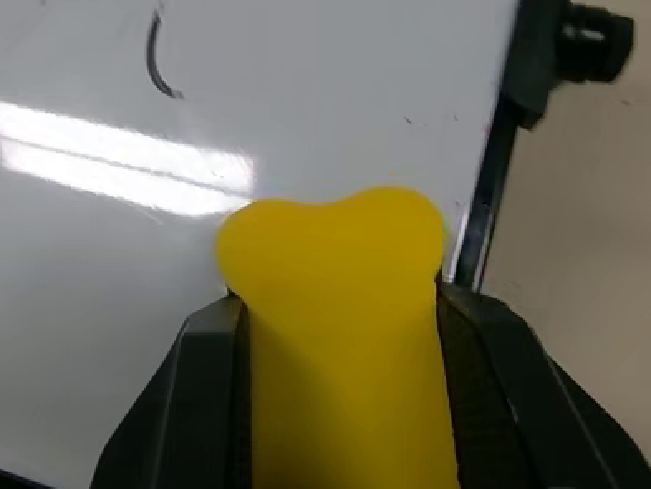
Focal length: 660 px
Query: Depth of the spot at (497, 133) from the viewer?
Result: ~0.116 m
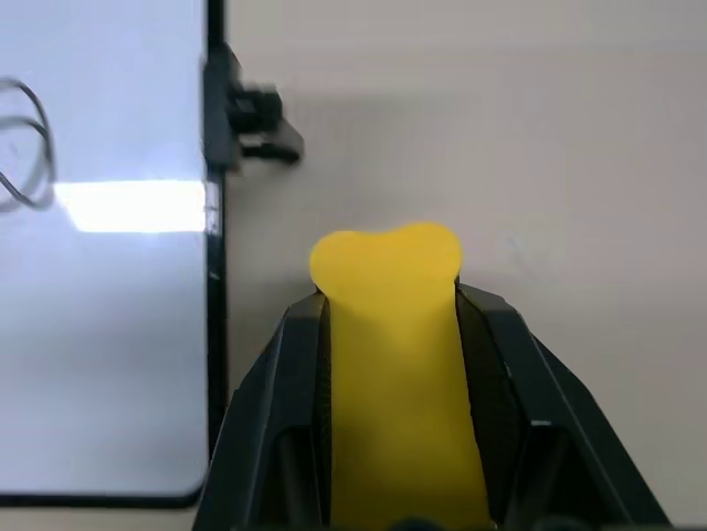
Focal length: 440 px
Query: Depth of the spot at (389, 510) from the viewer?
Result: ~0.078 m
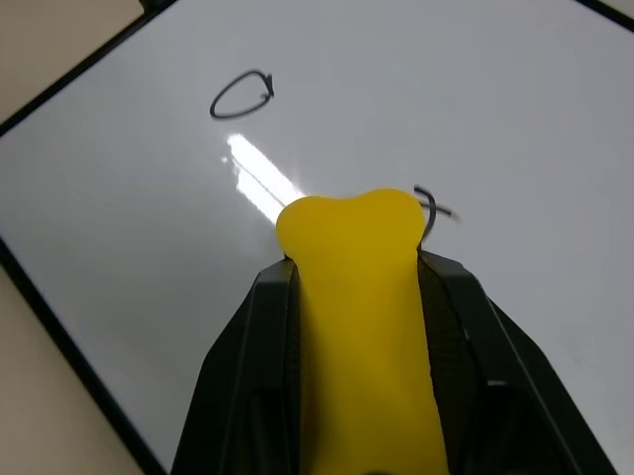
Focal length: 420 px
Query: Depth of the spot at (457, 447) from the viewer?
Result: ~0.067 m
